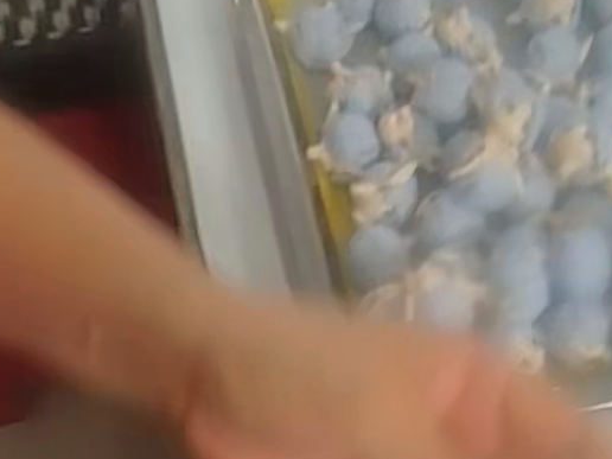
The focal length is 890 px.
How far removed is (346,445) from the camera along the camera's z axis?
0.222m

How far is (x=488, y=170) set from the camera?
34.5cm

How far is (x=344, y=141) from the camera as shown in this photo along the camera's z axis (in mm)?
386

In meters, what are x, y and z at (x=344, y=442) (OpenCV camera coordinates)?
(0.010, 0.054, 0.222)

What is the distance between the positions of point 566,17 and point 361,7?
9.2 cm

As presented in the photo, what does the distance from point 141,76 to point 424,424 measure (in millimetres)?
569

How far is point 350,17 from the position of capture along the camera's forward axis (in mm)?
414

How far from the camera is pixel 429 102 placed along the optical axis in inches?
14.93

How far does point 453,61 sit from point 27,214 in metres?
0.181

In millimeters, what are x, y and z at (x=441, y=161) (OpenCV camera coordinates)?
(57, -28, 375)

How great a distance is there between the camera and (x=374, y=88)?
39.2 centimetres

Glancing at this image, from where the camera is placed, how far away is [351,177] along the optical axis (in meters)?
0.379

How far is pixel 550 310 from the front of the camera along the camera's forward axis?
33.3 centimetres

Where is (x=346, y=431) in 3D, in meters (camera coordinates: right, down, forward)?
(0.010, 0.051, 0.220)

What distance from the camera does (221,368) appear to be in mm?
243
